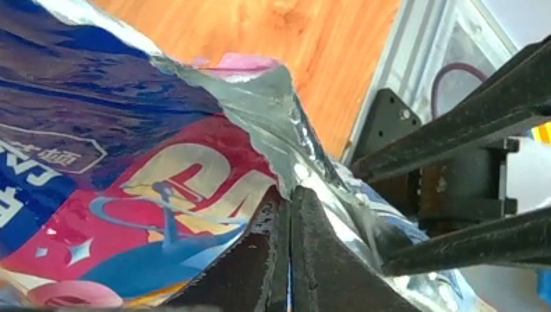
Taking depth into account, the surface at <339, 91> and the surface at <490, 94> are 422 millimetres apart.
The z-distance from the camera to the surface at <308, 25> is 543 millimetres.
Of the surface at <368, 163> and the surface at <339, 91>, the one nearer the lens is the surface at <368, 163>.
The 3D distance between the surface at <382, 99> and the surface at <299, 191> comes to 467 millimetres.
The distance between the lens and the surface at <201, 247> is 174 millimetres.
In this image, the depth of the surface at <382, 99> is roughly 590 millimetres.
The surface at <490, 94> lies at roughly 139 millimetres from the camera.
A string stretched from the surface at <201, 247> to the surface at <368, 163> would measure 55 millimetres.
